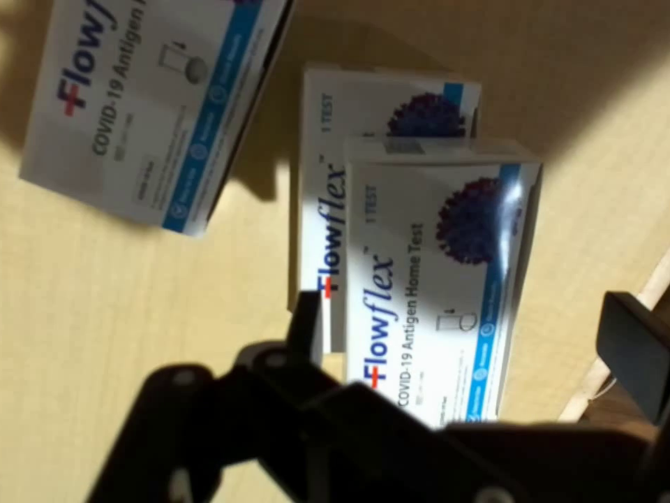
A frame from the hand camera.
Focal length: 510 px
Q1. Is the surface at (410, 49) nearer to the camera than the surface at (295, 237), or the other way round?
A1. The surface at (410, 49)

Q2. Depth reading at the surface at (60, 270), in mm?
A2. 235 millimeters

Q3. Tell me how far into the scene the surface at (63, 212) sits, measured from the camera. Use mm.
A3. 223 millimeters

Q4. How far away does the surface at (452, 218) sit from the point where this was shot, in mm?
A4. 168 millimeters

Q5. the surface at (278, 191) further than 600 millimeters from cam
(yes/no)
A5. No

Q6. How far is the surface at (26, 121) from me, looking through this camera, in mm?
A6. 205 millimeters

